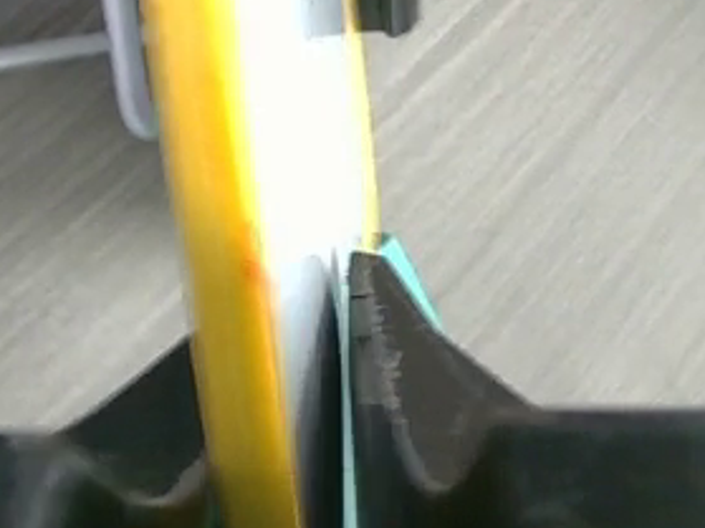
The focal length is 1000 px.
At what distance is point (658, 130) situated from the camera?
15.52 inches

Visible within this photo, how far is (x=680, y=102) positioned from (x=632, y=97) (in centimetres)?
3.2

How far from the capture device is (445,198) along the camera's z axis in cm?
33.2

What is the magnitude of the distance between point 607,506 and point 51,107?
23.1 cm

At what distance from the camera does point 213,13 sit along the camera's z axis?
0.210 ft

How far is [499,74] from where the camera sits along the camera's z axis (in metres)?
0.34

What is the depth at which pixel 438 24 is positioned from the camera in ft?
1.03

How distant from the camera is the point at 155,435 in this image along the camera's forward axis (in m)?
0.09

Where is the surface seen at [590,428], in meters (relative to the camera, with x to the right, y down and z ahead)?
(0.009, 0.006, 0.037)

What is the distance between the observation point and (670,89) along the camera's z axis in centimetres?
39.4

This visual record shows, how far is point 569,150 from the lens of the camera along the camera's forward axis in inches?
14.38

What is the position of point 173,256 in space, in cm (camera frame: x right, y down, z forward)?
(-4.9, -0.3, 27.5)

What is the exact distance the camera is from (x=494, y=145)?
341 millimetres

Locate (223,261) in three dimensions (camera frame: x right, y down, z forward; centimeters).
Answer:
(-0.9, 0.0, 7.1)
